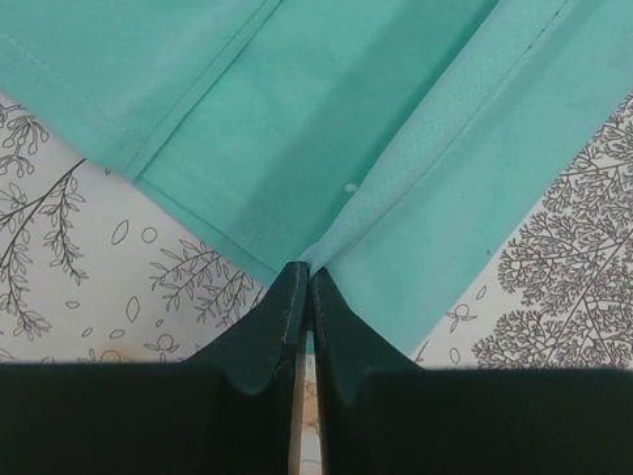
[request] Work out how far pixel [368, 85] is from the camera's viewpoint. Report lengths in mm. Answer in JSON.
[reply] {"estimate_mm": 189}
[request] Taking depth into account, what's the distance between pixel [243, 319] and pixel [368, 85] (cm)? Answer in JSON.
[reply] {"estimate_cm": 11.9}
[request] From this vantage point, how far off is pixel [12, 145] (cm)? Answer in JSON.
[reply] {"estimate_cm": 18.9}
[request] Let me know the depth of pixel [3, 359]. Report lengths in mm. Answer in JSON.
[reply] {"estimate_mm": 209}
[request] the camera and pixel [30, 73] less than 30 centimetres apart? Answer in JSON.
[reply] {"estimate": true}
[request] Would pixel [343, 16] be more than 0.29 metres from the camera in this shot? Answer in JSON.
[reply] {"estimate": false}
